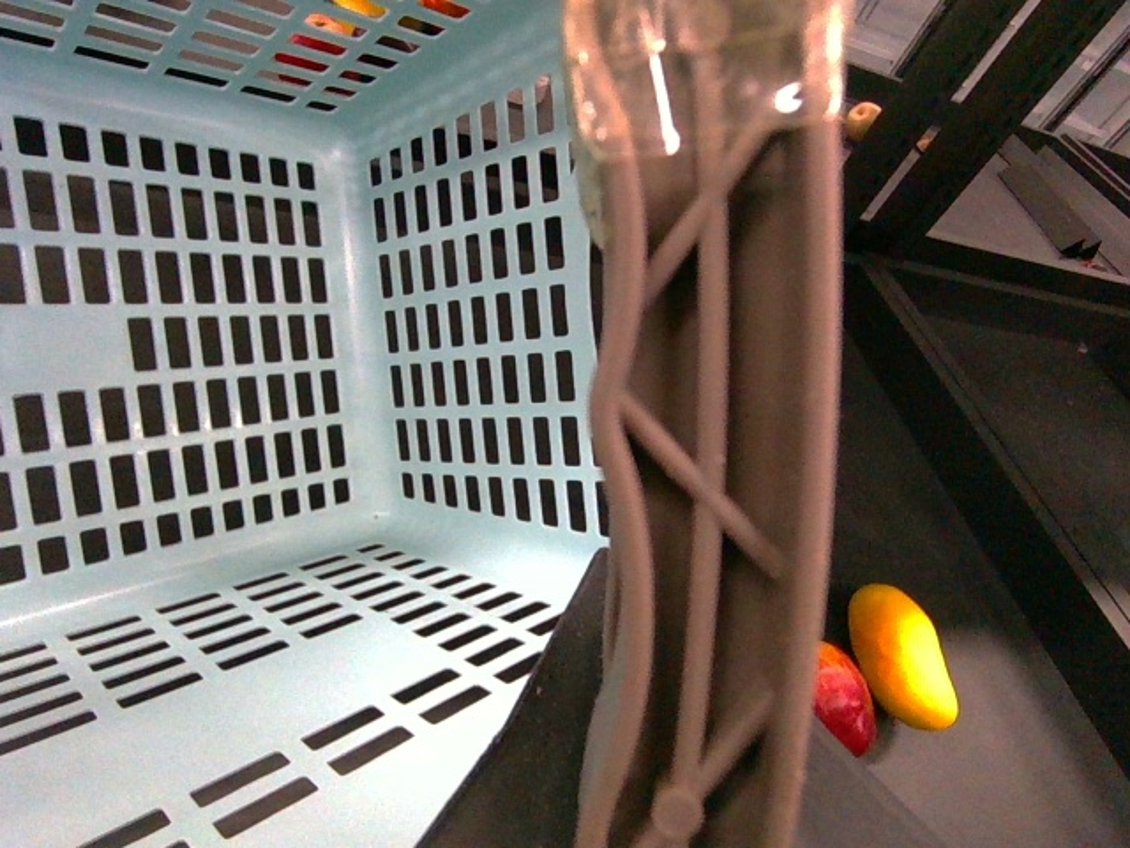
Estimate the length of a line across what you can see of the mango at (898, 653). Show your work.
Real size: about 12.2 cm
Endpoints: (875, 584), (923, 728)
Apparent size = sqrt((923 - 875)^2 + (728 - 584)^2) = 152 px
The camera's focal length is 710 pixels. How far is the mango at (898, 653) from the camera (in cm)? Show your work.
Distance from the camera = focal length * real size / apparent size = 710 * 12.2 / 152 = 57.0 cm
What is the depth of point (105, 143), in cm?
26.6
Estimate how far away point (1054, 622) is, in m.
0.696
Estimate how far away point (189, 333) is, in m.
0.286
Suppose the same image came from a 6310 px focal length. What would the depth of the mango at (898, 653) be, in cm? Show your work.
Distance from the camera = focal length * real size / apparent size = 6310 * 12.2 / 152 = 506.5 cm
